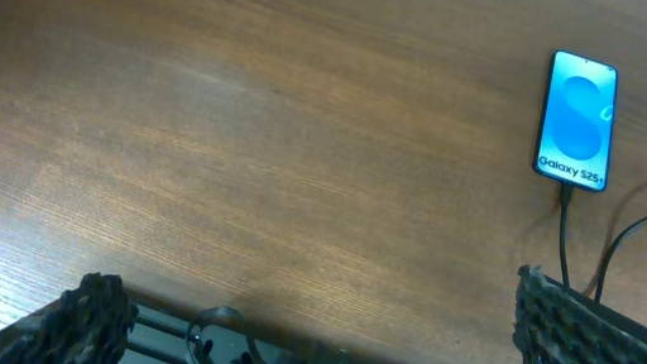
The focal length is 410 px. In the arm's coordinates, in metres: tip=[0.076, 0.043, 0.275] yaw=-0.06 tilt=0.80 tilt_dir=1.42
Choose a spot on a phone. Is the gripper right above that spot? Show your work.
Phone: at (573, 149)
Going straight down, the gripper lands at: (292, 296)
Error right in the picture ≈ 0.290 m
Error up in the picture ≈ 0.147 m
Picture right, in the arm's axes = (cos(yaw), sin(yaw)) = (cos(-0.06), sin(-0.06)) = (0.998, -0.060)
Picture up, in the arm's axes = (-sin(yaw), cos(yaw)) = (0.060, 0.998)
Move = error right · picture right + error up · picture up = 0.290 · (0.998, -0.060) + 0.147 · (0.060, 0.998) = (0.298, 0.129) m
Target = tip + move = (0.076, 0.043) + (0.298, 0.129) = (0.374, 0.172) m
Length of the move = √(0.298² + 0.129²) = 0.325 m
Lined up (within 0.02 m)? 0.325 ≥ 0.02, so no
